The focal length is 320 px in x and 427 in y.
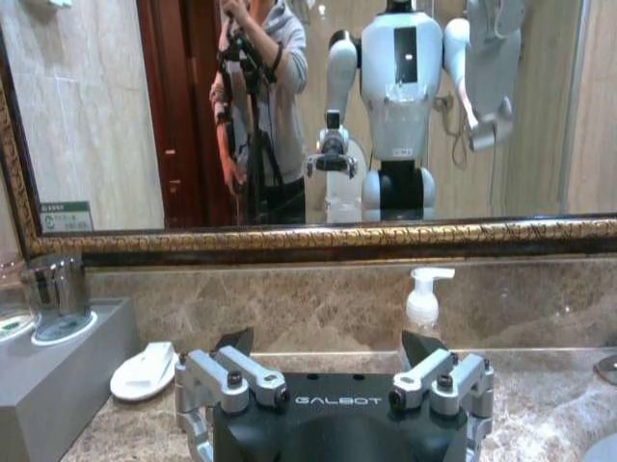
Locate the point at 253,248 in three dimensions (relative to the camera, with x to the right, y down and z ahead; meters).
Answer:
(-0.100, 0.018, 0.520)

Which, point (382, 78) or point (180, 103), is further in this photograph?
point (180, 103)

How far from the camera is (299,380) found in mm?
139

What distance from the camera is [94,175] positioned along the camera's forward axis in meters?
0.829

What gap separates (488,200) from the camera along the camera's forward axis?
8.843 ft

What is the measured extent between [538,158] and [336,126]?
2.129 meters

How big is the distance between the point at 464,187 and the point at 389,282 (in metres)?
2.503

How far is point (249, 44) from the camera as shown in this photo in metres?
1.376

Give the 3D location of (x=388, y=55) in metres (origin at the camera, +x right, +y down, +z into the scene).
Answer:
(0.251, -0.449, 1.039)

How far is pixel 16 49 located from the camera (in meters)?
0.644

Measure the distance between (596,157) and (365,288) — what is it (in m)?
2.104

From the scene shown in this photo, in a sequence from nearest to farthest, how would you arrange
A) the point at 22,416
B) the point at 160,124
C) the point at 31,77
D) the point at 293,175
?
the point at 22,416
the point at 31,77
the point at 293,175
the point at 160,124

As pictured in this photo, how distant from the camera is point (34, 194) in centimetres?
53.0

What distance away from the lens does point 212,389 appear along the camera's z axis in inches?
5.16

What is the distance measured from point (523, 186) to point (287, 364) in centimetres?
261.5

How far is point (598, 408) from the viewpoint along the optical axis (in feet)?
1.396

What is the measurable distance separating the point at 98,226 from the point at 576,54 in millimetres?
2655

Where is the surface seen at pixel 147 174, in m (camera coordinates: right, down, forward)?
(-0.562, -0.152, 1.053)

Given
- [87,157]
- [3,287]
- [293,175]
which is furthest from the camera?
[293,175]

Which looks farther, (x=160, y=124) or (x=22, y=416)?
(x=160, y=124)

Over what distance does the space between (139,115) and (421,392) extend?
3.726ft

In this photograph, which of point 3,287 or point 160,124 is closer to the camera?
point 3,287

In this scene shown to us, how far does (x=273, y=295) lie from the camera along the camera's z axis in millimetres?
537
